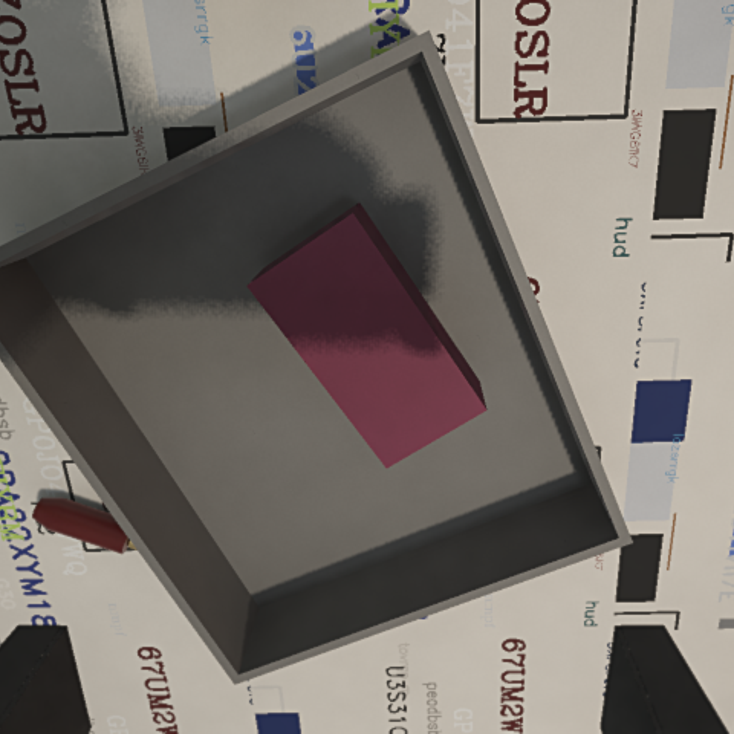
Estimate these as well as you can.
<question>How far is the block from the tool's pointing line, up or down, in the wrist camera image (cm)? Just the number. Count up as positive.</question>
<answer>1.5</answer>
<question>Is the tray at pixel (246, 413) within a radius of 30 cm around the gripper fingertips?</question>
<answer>yes</answer>
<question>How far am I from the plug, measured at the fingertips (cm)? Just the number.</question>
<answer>18.3</answer>
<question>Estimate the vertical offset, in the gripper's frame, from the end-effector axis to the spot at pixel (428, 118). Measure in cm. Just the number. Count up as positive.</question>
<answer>7.7</answer>
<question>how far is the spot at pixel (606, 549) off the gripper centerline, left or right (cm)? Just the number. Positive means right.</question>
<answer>7.4</answer>
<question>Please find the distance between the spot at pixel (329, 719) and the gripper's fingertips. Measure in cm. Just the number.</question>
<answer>22.5</answer>
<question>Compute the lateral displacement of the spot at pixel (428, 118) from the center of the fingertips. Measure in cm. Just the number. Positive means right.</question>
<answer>1.6</answer>
